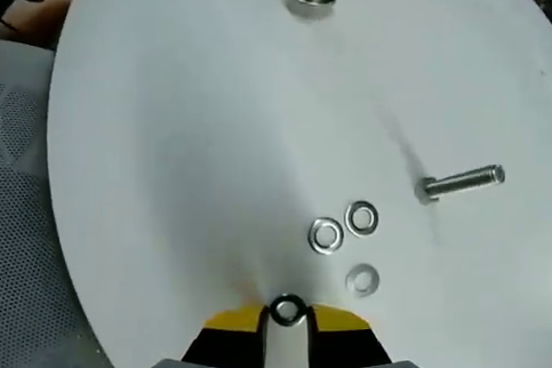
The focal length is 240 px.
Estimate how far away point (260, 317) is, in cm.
9.1
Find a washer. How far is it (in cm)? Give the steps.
Pixel: (356, 207)
Edges: (362, 200), (362, 236)
Size in the image = 236 - 200 = 36 px
Physical size ≈ 1.9 cm
Distance = focal length · physical size / size in the image = 240 · 1.9 / 36 = 12.7 cm
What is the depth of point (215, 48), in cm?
13.3
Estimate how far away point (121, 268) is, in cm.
12.1
